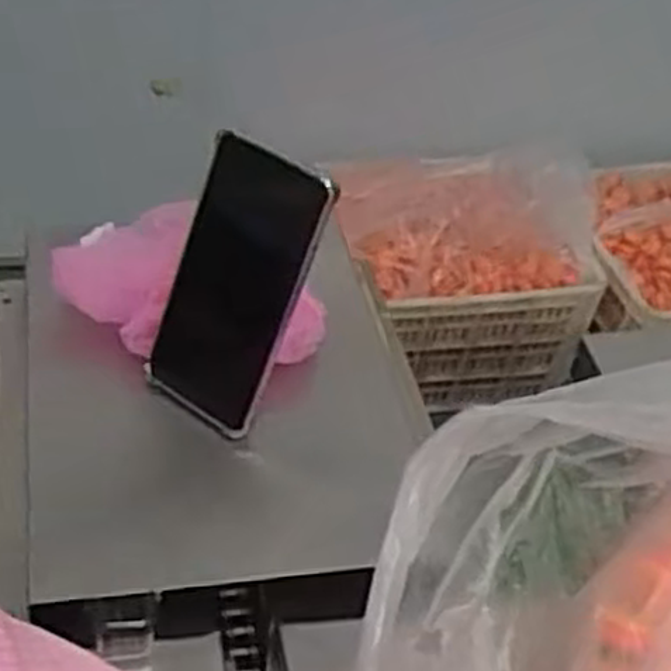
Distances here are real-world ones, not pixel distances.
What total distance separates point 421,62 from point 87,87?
0.493 m

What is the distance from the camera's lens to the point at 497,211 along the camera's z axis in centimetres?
161.7

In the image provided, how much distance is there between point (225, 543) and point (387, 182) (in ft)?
3.163

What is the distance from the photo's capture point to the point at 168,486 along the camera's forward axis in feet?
2.262

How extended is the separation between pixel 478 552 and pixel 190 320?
20.5 cm

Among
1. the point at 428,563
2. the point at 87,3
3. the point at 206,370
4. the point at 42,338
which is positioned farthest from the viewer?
the point at 87,3

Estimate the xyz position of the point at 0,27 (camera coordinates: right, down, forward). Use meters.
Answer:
(-0.466, -0.430, 1.388)

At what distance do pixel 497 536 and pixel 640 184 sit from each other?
132.1 centimetres

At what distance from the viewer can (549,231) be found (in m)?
1.633

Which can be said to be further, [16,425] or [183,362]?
[16,425]

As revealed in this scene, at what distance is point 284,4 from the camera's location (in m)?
1.367

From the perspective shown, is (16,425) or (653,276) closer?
(16,425)

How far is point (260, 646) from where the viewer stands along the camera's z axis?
1.905 feet

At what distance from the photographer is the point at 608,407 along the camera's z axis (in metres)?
0.476

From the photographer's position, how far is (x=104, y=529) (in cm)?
71.1

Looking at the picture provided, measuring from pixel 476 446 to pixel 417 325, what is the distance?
106.4cm

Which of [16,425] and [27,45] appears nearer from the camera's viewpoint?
[16,425]

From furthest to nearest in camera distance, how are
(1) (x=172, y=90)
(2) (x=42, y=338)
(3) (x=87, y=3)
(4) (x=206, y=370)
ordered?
(1) (x=172, y=90)
(3) (x=87, y=3)
(2) (x=42, y=338)
(4) (x=206, y=370)

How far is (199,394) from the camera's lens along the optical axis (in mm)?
612

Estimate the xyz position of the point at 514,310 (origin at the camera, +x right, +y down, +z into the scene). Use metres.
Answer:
(0.264, -0.039, 1.583)

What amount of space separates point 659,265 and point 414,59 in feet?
1.614

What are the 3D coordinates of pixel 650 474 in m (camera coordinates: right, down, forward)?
(0.157, 0.069, 0.543)

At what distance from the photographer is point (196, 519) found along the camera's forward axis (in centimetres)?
68.9
